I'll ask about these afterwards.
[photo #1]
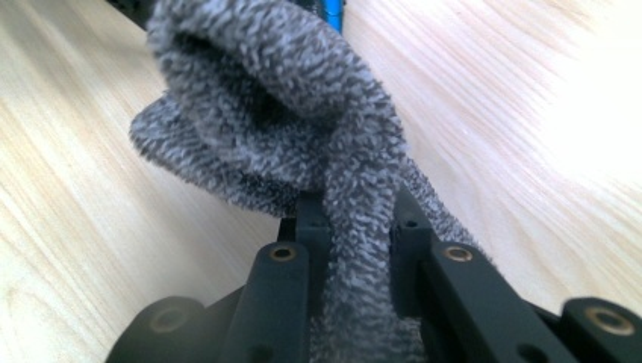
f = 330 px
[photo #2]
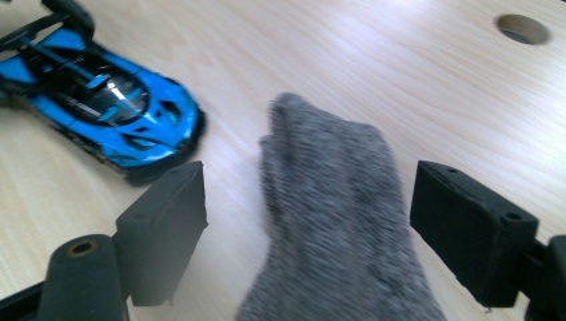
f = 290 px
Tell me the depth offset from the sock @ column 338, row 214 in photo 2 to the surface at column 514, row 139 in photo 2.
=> 9.4 cm, approximately.
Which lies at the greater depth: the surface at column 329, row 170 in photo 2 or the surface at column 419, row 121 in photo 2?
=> The surface at column 419, row 121 in photo 2 sits farther back.
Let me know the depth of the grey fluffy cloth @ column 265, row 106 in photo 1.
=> About 9.2 cm.
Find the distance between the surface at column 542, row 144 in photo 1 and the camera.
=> 18.0 cm.
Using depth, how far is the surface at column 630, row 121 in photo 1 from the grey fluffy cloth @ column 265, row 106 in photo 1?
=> About 21.9 cm, straight-line.
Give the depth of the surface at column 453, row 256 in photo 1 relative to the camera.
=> Looks like 7.3 cm.
